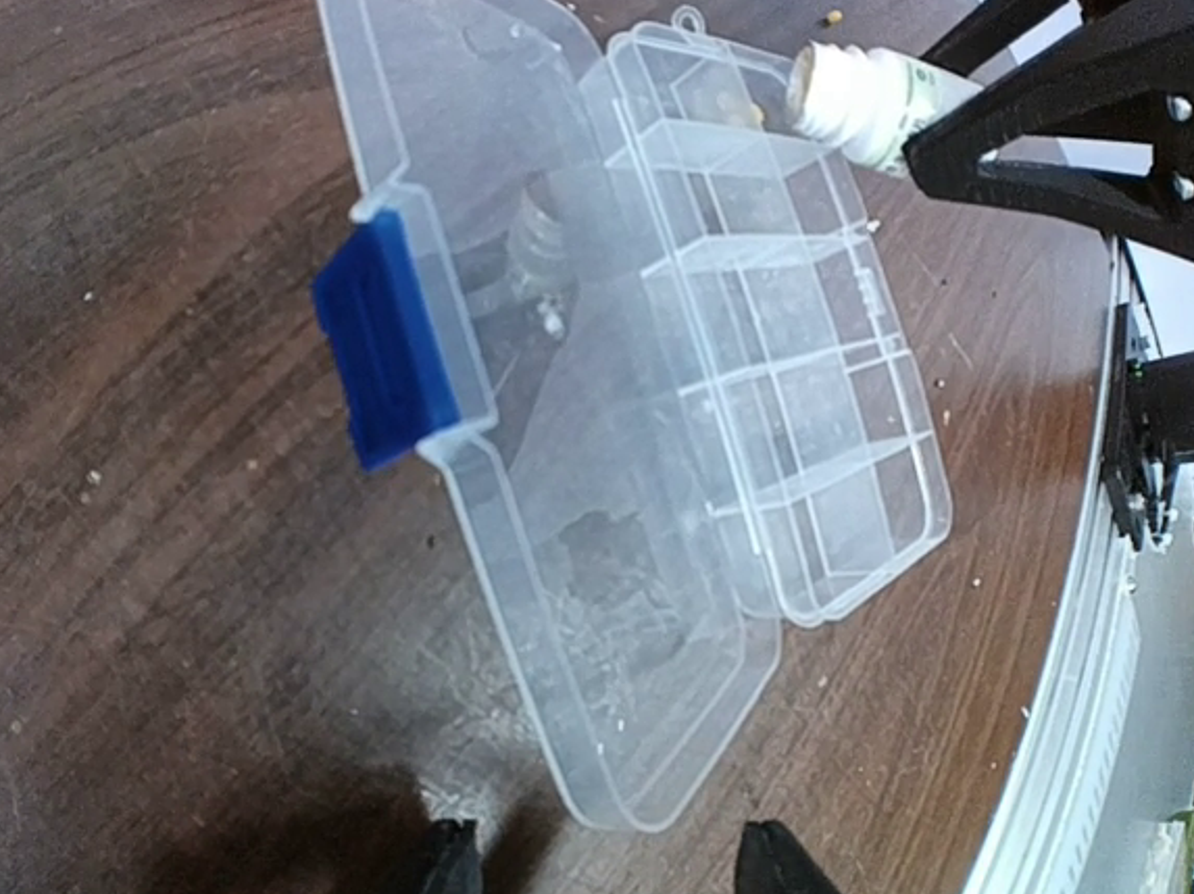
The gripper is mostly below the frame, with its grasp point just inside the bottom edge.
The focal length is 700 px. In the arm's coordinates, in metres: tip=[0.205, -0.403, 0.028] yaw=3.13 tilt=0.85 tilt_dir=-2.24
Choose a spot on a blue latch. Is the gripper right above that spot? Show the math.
Blue latch: pixel (367, 288)
Where the gripper would land: (543, 827)
Gap right in the picture ≈ -0.044 m
Gap up in the picture ≈ 0.066 m
Picture right, in the arm's axes = (cos(yaw), sin(yaw)) = (cos(3.13), sin(3.13)) = (-1.000, 0.012)
Picture up, in the arm's axes = (-sin(yaw), cos(yaw)) = (-0.012, -1.000)
Move = gap right × picture right + gap up × picture up = -0.044 × (-1.000, 0.012) + 0.066 × (-0.012, -1.000) = (0.043, -0.067) m
New position = tip + move = (0.205, -0.403) + (0.043, -0.067) = (0.248, -0.470) m
Distance to move = √(0.043² + (-0.067)²) = 0.080 m
Lined up (within 0.02 m)? 0.080 ≥ 0.02, so no
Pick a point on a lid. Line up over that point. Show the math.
Lid: pixel (586, 282)
Where the gripper would land: (543, 827)
Gap right in the picture ≈ 0.002 m
Gap up in the picture ≈ 0.094 m
Picture right, in the arm's axes = (cos(yaw), sin(yaw)) = (cos(3.13), sin(3.13)) = (-1.000, 0.012)
Picture up, in the arm's axes = (-sin(yaw), cos(yaw)) = (-0.012, -1.000)
Move = gap right × picture right + gap up × picture up = 0.002 × (-1.000, 0.012) + 0.094 × (-0.012, -1.000) = (-0.003, -0.094) m
New position = tip + move = (0.205, -0.403) + (-0.003, -0.094) = (0.202, -0.497) m
Distance to move = √((-0.003)² + (-0.094)²) = 0.094 m
Lined up to begin with (within 0.02 m)? 0.094 ≥ 0.02, so no
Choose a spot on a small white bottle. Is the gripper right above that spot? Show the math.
Small white bottle: pixel (859, 101)
Where the gripper would land: (543, 827)
Gap right in the picture ≈ 0.049 m
Gap up in the picture ≈ 0.144 m
Picture right, in the arm's axes = (cos(yaw), sin(yaw)) = (cos(3.13), sin(3.13)) = (-1.000, 0.012)
Picture up, in the arm's axes = (-sin(yaw), cos(yaw)) = (-0.012, -1.000)
Move = gap right × picture right + gap up × picture up = 0.049 × (-1.000, 0.012) + 0.144 × (-0.012, -1.000) = (-0.051, -0.143) m
New position = tip + move = (0.205, -0.403) + (-0.051, -0.143) = (0.154, -0.546) m
Distance to move = √((-0.051)² + (-0.143)²) = 0.152 m
Lined up (within 0.02 m)? 0.152 ≥ 0.02, so no
